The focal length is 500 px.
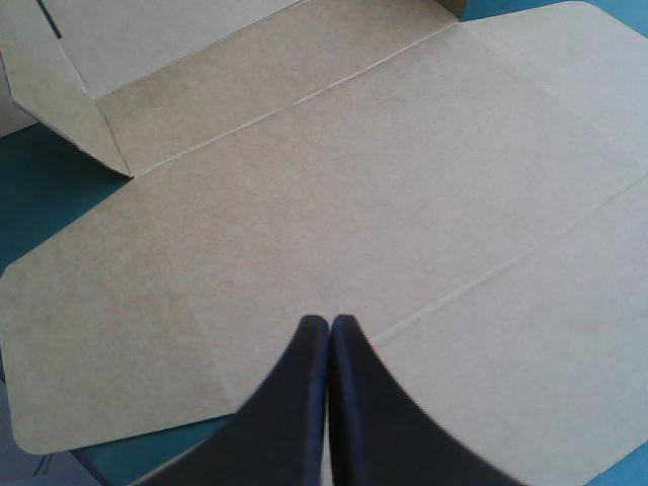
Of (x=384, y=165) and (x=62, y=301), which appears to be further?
(x=384, y=165)

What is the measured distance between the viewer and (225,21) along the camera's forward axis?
434 millimetres

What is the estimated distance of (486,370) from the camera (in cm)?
24.7

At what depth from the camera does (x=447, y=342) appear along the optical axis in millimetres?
255

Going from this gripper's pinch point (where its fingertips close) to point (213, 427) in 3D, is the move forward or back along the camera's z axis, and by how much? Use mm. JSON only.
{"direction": "forward", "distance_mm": 115}

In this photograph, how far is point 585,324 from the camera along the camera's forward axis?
25.8 cm

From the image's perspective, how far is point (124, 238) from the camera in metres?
0.304

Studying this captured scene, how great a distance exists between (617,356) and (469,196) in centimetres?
11.5

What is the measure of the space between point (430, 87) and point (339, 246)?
0.154m

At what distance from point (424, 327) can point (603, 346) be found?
8.8cm

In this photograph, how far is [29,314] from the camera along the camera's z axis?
0.909 ft

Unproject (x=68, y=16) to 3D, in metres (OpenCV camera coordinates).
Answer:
(-0.228, -0.182, 0.452)

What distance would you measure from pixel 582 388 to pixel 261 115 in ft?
0.850

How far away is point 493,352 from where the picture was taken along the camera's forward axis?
251 millimetres

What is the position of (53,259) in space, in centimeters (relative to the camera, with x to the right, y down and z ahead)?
(-15.9, 2.4, 29.8)

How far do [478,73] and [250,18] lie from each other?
0.650 feet

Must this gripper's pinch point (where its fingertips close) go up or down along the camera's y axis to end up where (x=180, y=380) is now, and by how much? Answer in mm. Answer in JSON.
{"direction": "down", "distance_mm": 48}

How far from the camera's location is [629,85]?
36.1 cm

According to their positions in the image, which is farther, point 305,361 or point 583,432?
point 583,432

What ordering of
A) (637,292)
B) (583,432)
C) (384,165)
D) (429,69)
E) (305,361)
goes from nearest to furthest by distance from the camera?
(305,361), (583,432), (637,292), (384,165), (429,69)

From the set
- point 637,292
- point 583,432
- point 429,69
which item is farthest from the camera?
point 429,69

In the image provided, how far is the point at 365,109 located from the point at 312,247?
0.400ft

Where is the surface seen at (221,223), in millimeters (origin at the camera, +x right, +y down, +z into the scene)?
(-62, 2, 307)

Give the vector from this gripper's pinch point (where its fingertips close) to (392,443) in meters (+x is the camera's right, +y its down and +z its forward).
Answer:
(0.008, -0.001, -0.053)

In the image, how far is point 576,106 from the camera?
351 millimetres

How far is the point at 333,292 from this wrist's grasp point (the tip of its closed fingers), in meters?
0.153
